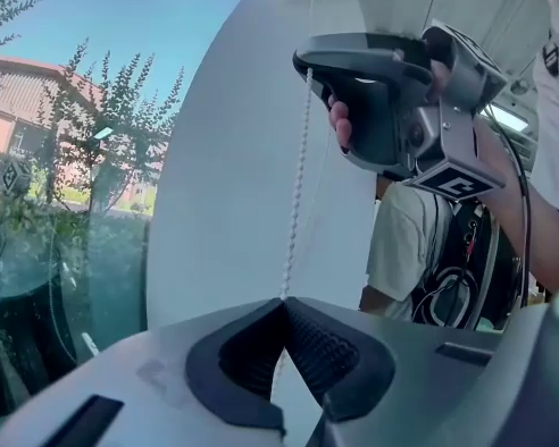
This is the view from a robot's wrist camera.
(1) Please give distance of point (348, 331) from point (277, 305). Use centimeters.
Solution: Best guess: 4.4cm.
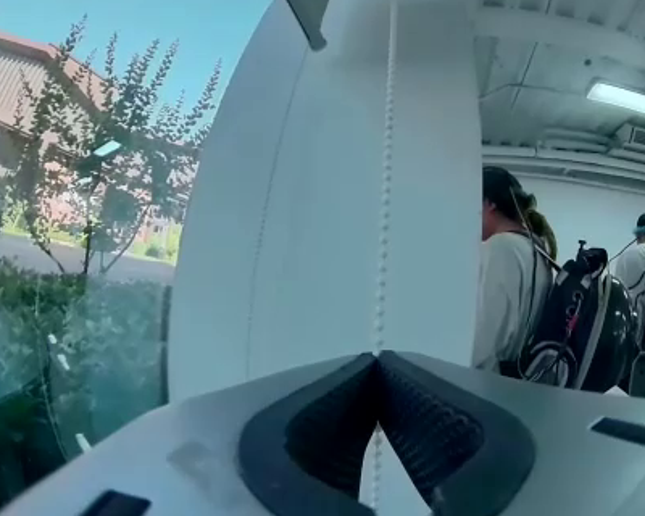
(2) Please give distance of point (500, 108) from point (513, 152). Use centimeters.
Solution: Best guess: 45.7cm.
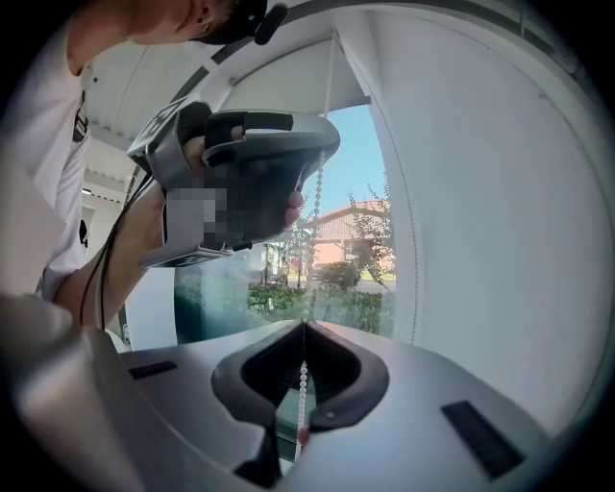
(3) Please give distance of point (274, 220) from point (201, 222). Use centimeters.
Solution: Best guess: 6.6cm.
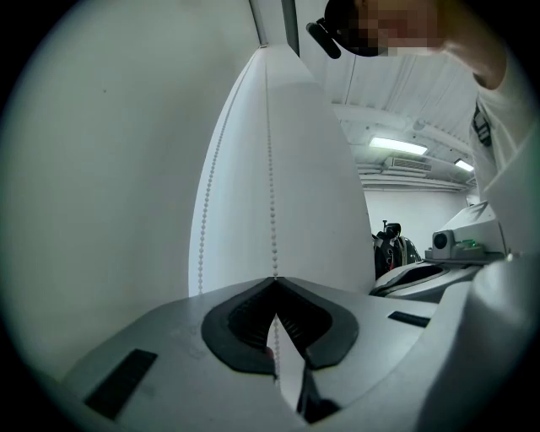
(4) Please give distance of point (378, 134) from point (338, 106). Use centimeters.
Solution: Best guess: 92.1cm.
